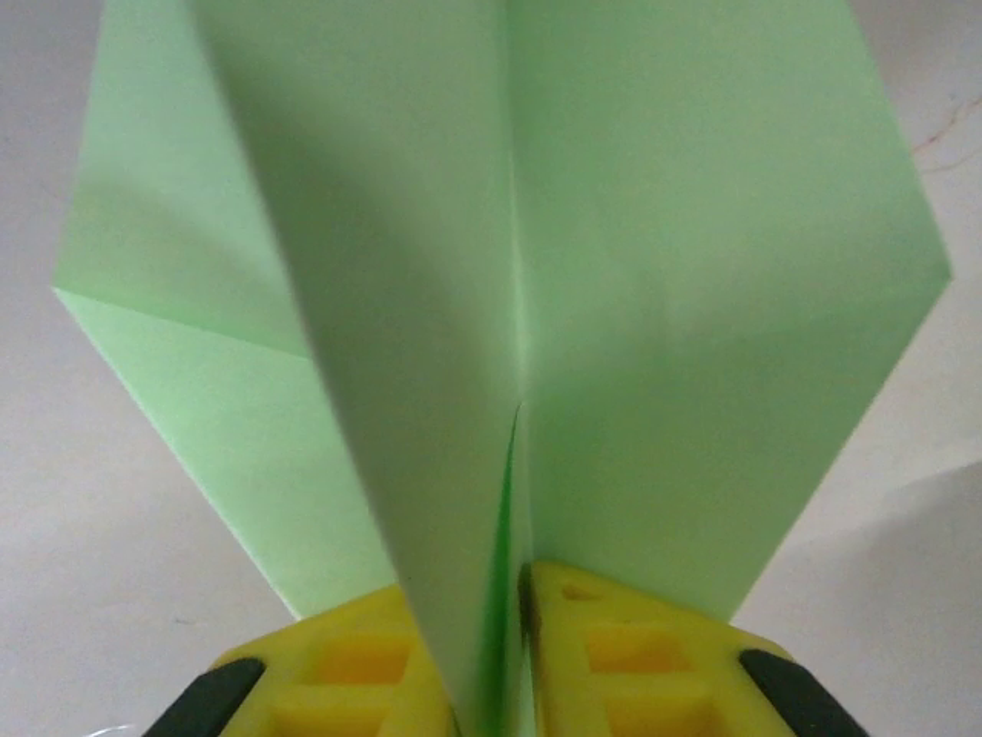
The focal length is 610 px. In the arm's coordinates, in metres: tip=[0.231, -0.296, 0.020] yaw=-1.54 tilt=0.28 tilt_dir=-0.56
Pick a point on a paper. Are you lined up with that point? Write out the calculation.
Paper: pixel (616, 283)
Going straight down, the gripper lands at: (498, 580)
Gap right in the image ≈ 0.018 m
Gap up in the image ≈ 0.046 m
Image right, in the arm's axes = (cos(yaw), sin(yaw)) = (cos(-1.54), sin(-1.54)) = (0.031, -1.000)
Image up, in the arm's axes = (-sin(yaw), cos(yaw)) = (1.000, 0.031)
Move = gap right · image right + gap up · image up = 0.018 · (0.031, -1.000) + 0.046 · (1.000, 0.031) = (0.047, -0.017) m
Goal = tip + move = (0.231, -0.296) + (0.047, -0.017) = (0.278, -0.313) m
Distance to move = √(0.047² + (-0.017)²) = 0.050 m
Lined up (within 0.02 m)? 0.050 ≥ 0.02, so no
